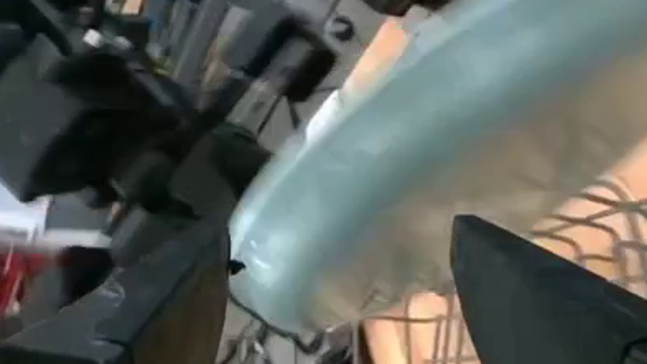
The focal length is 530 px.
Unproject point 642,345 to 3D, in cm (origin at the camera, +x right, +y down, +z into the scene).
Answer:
(3.5, 1.8, 6.2)

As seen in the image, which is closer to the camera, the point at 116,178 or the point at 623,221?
the point at 116,178

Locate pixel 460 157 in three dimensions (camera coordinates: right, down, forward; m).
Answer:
(0.029, -0.005, 0.113)

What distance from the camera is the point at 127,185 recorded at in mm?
220

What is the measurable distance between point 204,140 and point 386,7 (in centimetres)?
41.6

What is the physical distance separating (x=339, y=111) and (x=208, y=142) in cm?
10.7

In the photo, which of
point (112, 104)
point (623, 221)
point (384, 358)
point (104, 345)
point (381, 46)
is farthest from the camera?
point (381, 46)

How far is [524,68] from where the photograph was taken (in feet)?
0.34

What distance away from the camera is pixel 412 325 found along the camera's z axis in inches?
24.87

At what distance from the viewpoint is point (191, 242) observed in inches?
3.49

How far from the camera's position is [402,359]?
0.63 metres

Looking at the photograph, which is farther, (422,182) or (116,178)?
(116,178)

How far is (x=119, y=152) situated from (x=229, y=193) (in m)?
0.05

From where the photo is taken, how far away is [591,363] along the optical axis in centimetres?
6.9

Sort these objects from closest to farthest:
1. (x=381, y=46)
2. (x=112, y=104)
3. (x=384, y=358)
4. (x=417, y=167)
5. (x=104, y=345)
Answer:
1. (x=104, y=345)
2. (x=417, y=167)
3. (x=112, y=104)
4. (x=384, y=358)
5. (x=381, y=46)

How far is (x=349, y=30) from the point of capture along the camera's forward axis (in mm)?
2629

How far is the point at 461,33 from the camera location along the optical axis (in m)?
0.11

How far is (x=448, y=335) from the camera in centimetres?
58.2

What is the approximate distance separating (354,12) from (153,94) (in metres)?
2.54

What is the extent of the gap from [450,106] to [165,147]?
0.15 m

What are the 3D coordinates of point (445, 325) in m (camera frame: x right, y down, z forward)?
(0.130, 0.153, 0.589)

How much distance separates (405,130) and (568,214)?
42.3cm
